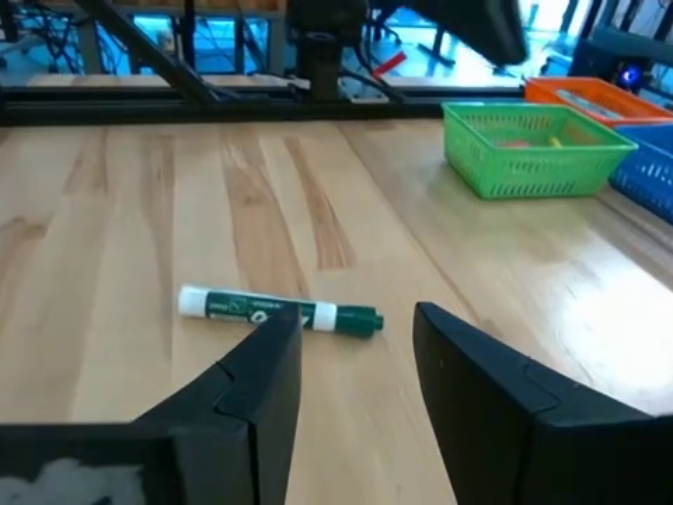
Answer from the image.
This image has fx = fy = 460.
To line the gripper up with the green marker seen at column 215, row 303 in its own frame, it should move 0.074 m to the left and 0.069 m down.
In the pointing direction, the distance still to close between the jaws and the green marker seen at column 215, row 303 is 0.144 m.
